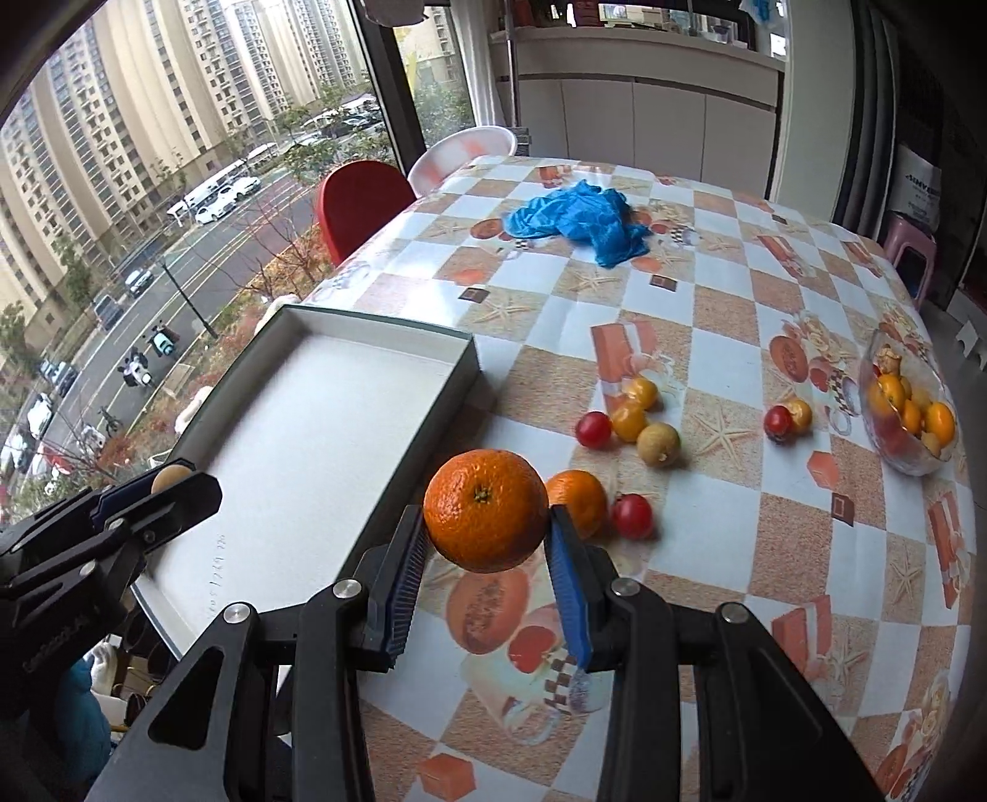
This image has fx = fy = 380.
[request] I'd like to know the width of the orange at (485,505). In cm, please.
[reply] 3.7
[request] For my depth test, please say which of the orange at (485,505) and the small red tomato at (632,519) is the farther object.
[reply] small red tomato
